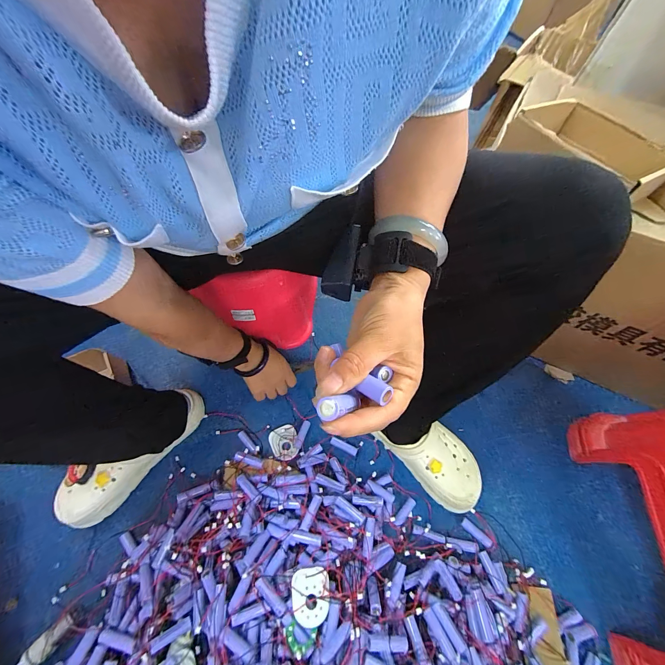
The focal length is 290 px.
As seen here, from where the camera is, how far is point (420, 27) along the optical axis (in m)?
0.147

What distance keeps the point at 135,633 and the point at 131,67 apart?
571 millimetres

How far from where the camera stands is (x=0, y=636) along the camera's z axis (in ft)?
1.264

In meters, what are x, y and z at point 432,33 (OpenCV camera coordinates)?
(0.050, -0.151, 0.149)

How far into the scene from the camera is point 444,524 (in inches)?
18.63

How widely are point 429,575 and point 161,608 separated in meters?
0.365

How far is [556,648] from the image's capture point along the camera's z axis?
15.34 inches

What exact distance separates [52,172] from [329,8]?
153 millimetres

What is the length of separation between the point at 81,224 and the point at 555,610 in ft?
2.262

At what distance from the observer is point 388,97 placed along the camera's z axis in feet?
0.576

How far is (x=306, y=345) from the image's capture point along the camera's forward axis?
62.9 centimetres

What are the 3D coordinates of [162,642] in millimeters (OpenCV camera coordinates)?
(-215, 391, 371)

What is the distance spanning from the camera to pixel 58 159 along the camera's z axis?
0.148 meters

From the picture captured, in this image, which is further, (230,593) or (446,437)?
(446,437)

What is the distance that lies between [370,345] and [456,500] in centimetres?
38.8

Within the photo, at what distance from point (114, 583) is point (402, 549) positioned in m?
0.422

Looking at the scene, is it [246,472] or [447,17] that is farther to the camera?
[246,472]

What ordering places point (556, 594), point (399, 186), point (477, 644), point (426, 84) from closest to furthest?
point (426, 84) < point (399, 186) < point (477, 644) < point (556, 594)

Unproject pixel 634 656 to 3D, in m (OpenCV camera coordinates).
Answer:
(0.384, 0.412, 0.374)

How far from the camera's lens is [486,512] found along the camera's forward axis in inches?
19.82

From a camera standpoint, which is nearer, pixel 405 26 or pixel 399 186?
pixel 405 26

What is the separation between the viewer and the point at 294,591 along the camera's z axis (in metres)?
0.379

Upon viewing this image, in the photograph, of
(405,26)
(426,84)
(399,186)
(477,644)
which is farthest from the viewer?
(477,644)
